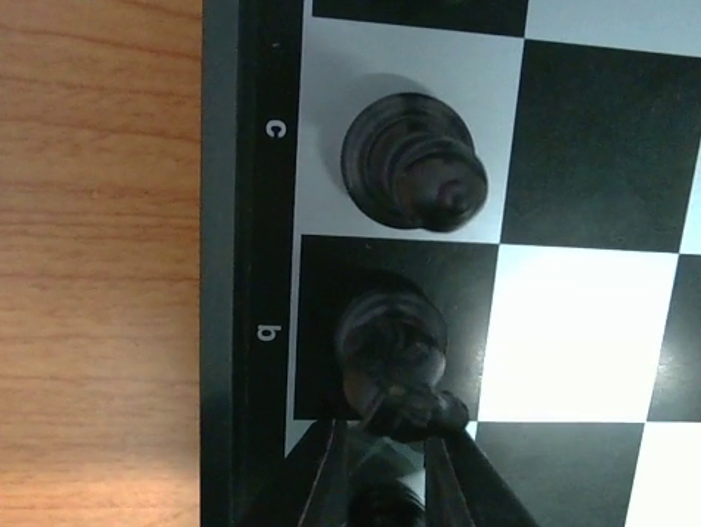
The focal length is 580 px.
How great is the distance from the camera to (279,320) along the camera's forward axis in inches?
3.63

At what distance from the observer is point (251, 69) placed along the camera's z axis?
3.25 inches

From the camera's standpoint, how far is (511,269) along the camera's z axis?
0.092m

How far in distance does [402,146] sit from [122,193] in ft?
0.189

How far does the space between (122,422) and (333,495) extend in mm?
51

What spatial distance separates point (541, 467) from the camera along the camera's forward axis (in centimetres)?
10.2

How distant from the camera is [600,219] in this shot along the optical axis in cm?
9.1

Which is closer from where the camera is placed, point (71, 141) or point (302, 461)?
point (302, 461)

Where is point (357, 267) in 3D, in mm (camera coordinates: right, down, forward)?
(1, 1, 91)

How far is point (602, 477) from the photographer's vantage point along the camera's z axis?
0.103 m

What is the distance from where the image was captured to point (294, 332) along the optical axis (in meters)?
0.093

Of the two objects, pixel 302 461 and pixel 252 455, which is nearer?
pixel 302 461

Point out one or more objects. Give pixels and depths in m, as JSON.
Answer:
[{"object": "black knight", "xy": [387, 342], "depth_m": 0.079}, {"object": "black bishop", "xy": [412, 166], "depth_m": 0.057}]

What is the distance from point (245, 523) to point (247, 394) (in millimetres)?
34

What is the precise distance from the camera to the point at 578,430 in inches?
3.96

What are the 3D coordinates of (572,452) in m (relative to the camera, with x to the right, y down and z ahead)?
(0.040, 0.034, 0.102)

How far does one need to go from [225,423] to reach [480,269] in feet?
0.160
